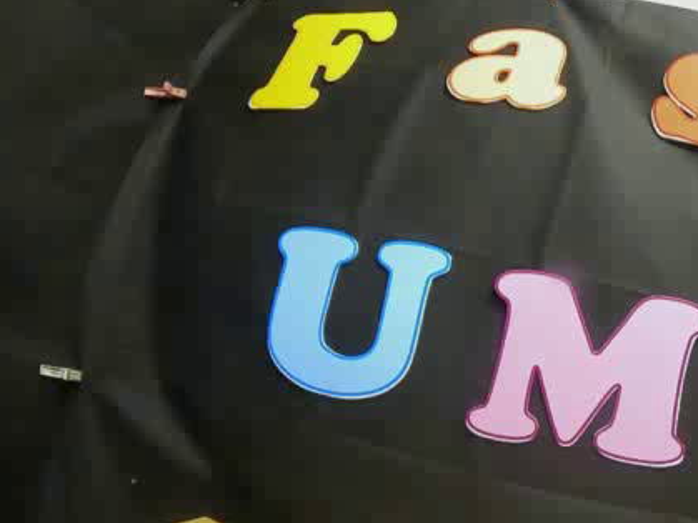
Q1. Tell me the distance from the viewpoint to the surface at (483, 320).
1: 14.5 in 2: 48.7 in 3: 21.7 in 4: 32.6 in
A1. 4

Q2. distance from camera to the surface at (210, 212)?
1: 22.2 in 2: 91.5 in 3: 45.0 in
A2. 3

Q3. The surface at (224, 270) and the surface at (492, 490): which is further from the camera?
1: the surface at (224, 270) 2: the surface at (492, 490)
A3. 1

Q4. Guess how far the surface at (180, 408) is from the lens.
1: 182.1 in 2: 41.4 in 3: 381.6 in 4: 86.9 in
A4. 2

Q5. What's the camera depth reading for the surface at (532, 473)?
1: 28.5 in 2: 50.3 in 3: 156.4 in 4: 88.7 in
A5. 1

